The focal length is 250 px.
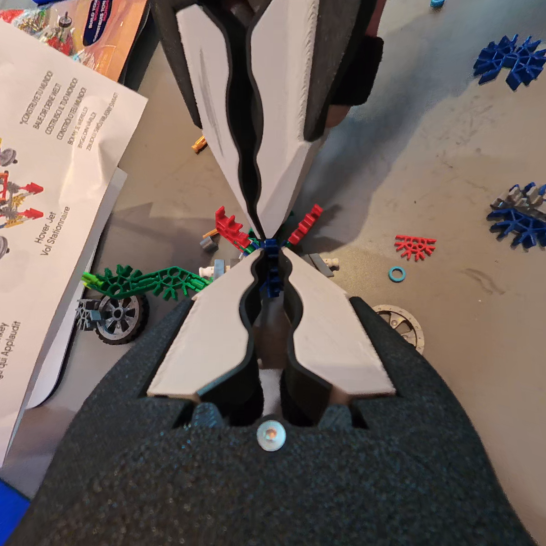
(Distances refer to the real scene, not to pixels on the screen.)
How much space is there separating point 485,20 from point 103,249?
1.105 feet

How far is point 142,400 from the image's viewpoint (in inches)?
2.42

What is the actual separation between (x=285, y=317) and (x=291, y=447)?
0.116 metres

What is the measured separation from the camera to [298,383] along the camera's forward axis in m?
0.072

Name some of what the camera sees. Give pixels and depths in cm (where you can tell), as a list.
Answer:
- grey table (512, 387): 12.8 cm
- blue snowflake connector (271, 268)
- tyred wheel (120, 319): 18.8 cm
- green connector chain (146, 281)

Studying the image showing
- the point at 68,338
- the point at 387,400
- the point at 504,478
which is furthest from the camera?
the point at 68,338

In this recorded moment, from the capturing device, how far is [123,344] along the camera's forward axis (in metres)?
0.188

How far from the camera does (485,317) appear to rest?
0.138m

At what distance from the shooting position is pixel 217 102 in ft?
0.368

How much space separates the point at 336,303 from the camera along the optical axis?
0.300ft

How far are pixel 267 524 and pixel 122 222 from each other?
233 mm

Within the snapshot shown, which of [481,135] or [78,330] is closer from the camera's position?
[481,135]

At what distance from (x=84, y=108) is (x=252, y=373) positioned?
13.3 centimetres

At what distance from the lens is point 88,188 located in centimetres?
10.9

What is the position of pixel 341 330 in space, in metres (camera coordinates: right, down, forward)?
(0.022, 0.019, 0.080)

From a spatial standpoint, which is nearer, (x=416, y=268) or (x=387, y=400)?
(x=387, y=400)

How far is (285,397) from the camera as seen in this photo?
153 millimetres

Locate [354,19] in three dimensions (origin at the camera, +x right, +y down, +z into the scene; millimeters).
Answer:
(23, -72, 72)
